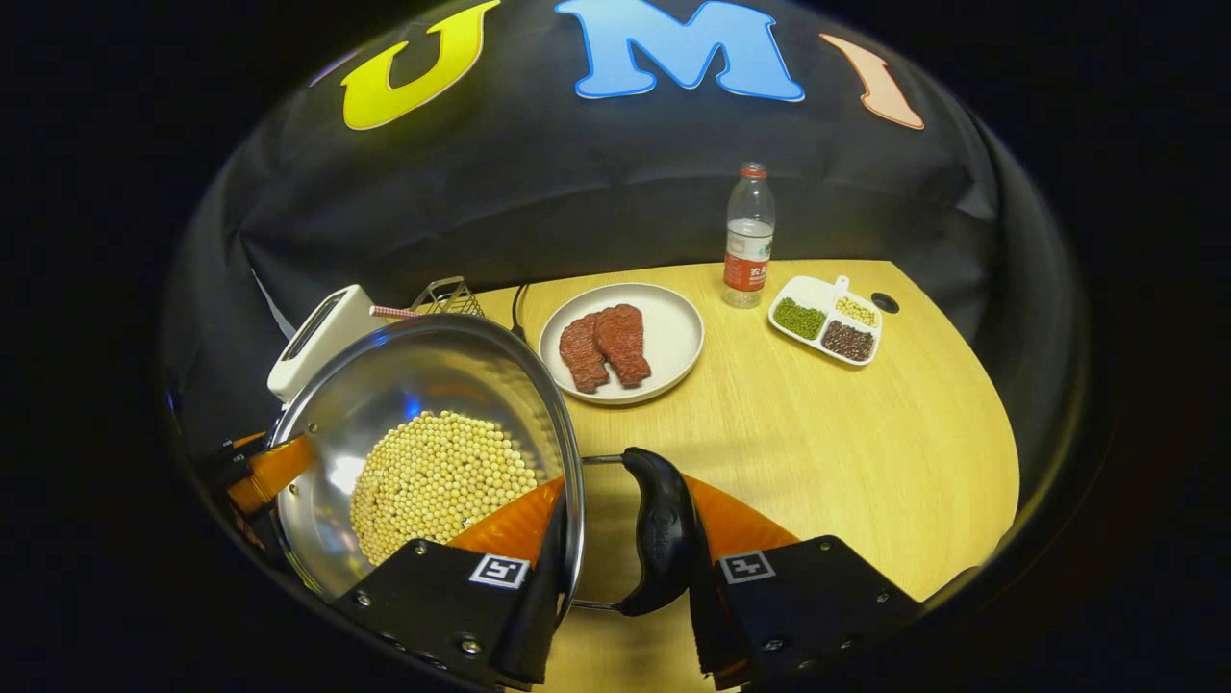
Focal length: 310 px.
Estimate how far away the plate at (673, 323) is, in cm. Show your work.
Actual size ≈ 20.8 cm
Edge pixels: (539, 343), (702, 343)
Apparent size = 702 - 539 = 163 px
Depth = focal length · actual size / apparent size = 310 · 20.8 / 163 = 39.6 cm
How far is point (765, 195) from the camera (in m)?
0.298
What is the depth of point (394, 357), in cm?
19.4
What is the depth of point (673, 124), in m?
0.317
